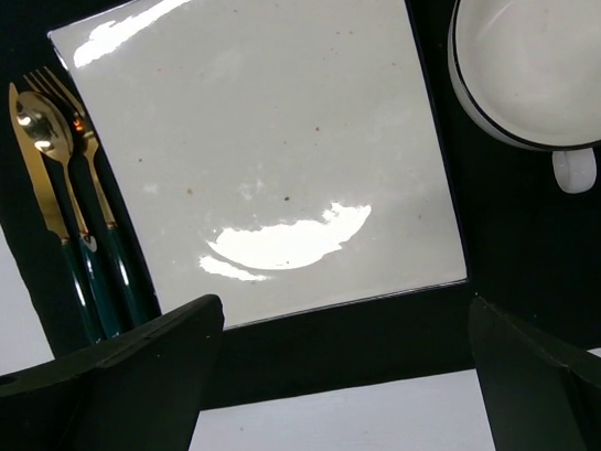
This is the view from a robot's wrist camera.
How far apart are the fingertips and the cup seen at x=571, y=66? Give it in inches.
7.4
